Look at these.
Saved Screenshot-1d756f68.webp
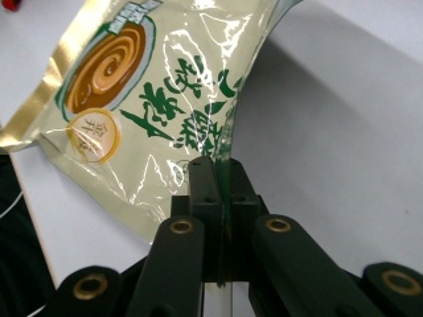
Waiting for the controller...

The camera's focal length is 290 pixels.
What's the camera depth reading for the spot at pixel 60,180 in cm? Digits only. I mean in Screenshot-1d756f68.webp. 15.7
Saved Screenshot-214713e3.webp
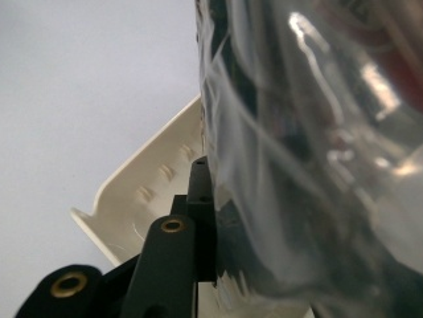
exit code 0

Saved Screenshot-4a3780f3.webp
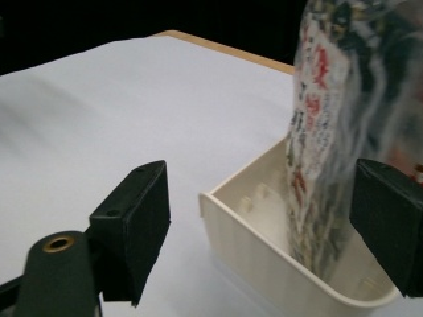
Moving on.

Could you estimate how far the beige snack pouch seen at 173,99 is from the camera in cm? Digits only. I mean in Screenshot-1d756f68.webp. 12.4
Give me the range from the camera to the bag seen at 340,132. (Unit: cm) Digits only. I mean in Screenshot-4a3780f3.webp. 15.0
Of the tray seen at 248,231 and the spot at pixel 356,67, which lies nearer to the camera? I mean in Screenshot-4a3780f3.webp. spot at pixel 356,67
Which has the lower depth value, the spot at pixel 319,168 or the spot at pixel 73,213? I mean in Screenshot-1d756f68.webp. spot at pixel 319,168
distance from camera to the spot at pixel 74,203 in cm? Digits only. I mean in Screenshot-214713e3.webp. 24.8
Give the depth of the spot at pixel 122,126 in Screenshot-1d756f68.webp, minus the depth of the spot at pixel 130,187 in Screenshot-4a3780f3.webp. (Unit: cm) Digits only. 5.4
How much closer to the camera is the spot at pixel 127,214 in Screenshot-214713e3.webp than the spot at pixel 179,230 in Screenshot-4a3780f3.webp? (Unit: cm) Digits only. 5.2
